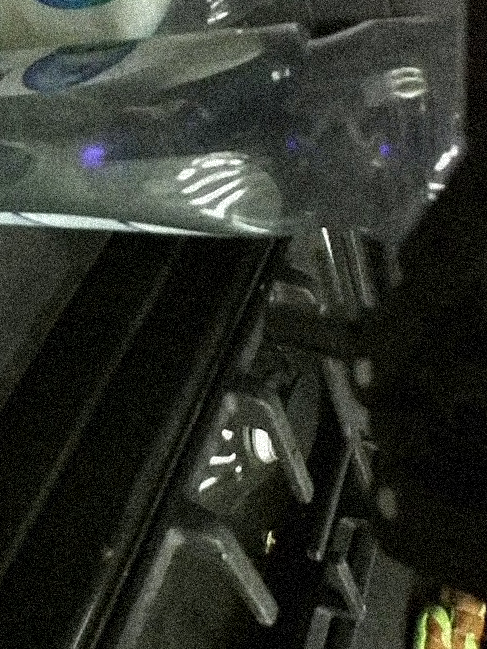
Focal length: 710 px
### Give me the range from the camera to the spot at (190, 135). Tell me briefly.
Looks like 177 millimetres.

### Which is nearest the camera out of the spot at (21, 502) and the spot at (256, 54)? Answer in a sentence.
That would be the spot at (256, 54).

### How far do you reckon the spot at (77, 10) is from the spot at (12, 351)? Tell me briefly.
Best guess: 147 millimetres.

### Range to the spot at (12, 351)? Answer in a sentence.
The spot at (12, 351) sits about 303 millimetres away.

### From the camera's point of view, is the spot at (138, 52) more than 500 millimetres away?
No.

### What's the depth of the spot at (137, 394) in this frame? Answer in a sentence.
I'd say 287 millimetres.

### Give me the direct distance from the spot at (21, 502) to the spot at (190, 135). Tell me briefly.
Best guess: 159 millimetres.

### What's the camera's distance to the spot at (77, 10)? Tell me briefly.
Estimated at 223 millimetres.

